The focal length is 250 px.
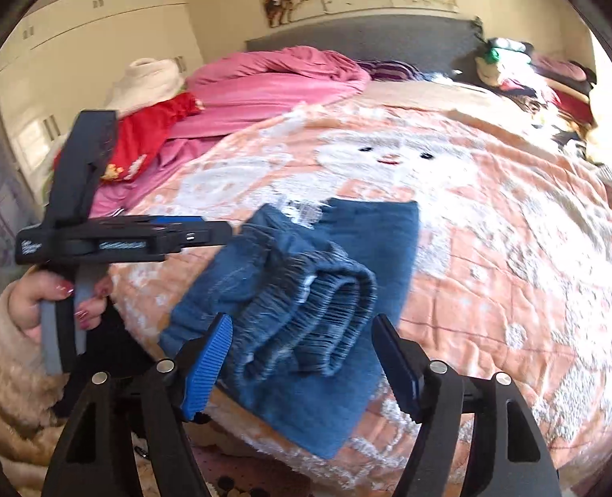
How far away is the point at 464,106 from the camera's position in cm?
67.1

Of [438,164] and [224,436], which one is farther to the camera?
[224,436]

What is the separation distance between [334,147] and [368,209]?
0.261 metres

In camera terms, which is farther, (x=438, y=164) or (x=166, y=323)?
(x=438, y=164)

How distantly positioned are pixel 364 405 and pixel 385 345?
8.6 cm

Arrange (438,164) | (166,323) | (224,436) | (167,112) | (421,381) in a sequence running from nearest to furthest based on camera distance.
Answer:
(421,381) → (166,323) → (438,164) → (224,436) → (167,112)

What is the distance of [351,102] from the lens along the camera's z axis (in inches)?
33.75

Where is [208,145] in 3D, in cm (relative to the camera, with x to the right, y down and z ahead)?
(-30.0, -32.0, 66.7)

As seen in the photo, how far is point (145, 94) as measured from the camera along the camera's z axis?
556mm

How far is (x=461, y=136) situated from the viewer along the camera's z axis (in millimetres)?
392

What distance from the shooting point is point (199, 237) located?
0.156 m

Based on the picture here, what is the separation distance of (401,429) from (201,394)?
13.9 cm

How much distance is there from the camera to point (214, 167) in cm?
51.2

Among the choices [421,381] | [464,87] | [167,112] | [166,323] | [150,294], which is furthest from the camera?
[464,87]

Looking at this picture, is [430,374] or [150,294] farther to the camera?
[150,294]

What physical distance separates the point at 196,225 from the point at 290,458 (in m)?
0.205

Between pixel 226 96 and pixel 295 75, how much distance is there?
1.007ft

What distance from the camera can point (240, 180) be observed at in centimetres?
43.8

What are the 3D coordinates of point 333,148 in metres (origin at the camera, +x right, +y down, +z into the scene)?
(0.053, -0.191, 0.440)

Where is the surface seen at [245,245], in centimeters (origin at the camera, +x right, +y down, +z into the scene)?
(-5.4, -0.2, 21.5)

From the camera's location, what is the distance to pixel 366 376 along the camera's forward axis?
0.150 m

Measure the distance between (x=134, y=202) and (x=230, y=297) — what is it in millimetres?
567

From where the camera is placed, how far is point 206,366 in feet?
0.257
